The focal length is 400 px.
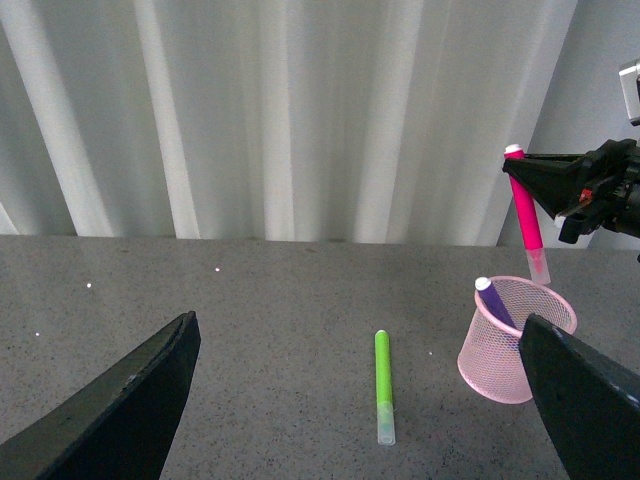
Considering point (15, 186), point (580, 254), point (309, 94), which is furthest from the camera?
point (580, 254)

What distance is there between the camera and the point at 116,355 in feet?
1.42

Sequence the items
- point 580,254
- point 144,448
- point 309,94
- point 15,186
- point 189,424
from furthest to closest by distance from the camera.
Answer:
1. point 580,254
2. point 15,186
3. point 309,94
4. point 189,424
5. point 144,448

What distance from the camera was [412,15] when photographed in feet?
1.51

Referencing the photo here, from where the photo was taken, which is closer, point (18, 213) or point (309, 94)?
point (309, 94)

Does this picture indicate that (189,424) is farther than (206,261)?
No

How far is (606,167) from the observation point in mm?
296

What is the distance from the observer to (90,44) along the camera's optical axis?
0.51 metres

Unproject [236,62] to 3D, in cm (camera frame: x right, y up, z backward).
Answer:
(-11.4, 25.0, -54.2)

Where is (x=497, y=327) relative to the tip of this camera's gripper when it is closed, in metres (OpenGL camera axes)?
(0.151, -0.052, -0.257)

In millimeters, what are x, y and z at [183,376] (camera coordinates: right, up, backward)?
(-31, -30, -91)

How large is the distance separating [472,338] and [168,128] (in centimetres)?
45.3

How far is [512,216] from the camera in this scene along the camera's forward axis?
26.35 inches

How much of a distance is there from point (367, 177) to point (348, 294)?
0.18m

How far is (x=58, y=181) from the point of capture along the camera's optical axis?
58.9 cm

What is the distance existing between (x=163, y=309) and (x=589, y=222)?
457 millimetres

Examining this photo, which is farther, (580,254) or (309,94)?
(580,254)

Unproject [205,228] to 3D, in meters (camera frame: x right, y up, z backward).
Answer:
(-0.181, 0.028, -0.631)

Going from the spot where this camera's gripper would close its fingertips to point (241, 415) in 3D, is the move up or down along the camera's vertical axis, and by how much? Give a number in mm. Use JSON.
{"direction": "down", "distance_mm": 140}

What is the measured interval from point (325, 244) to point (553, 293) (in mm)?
343

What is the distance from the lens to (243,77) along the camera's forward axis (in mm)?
555

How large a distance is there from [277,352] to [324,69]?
1.177ft

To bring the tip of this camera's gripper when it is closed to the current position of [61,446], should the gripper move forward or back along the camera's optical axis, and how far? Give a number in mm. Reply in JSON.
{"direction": "back", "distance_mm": 43}

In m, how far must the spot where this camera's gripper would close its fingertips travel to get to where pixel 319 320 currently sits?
0.40

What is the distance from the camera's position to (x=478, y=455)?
1.160 ft

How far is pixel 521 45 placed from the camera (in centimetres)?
49.3

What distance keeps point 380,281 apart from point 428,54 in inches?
11.94
